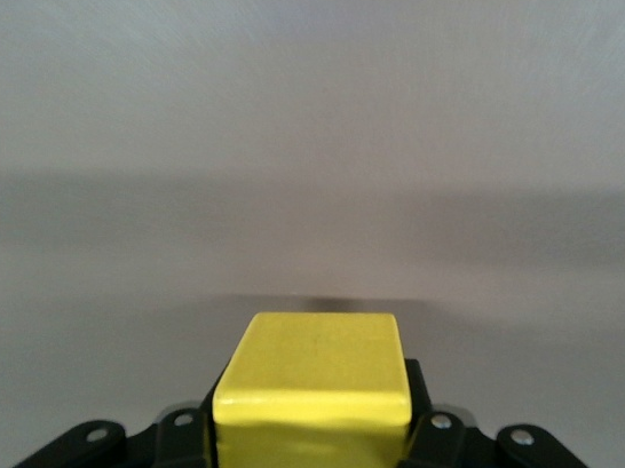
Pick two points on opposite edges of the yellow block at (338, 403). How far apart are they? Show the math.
Actual size ≈ 5.3 cm
Opposite edges: (213, 403), (410, 403)
Apparent size = 410 − 213 = 197 px
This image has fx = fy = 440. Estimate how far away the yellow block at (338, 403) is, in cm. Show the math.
Distance from the camera = focal length × actual size ÷ apparent size = 440 × 5.3 ÷ 197 = 11.8 cm
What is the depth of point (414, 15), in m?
0.161
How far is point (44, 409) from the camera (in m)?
0.208
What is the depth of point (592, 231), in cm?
17.9
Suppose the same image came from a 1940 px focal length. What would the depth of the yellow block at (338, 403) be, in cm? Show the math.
Distance from the camera = focal length × actual size ÷ apparent size = 1940 × 5.3 ÷ 197 = 52.2 cm
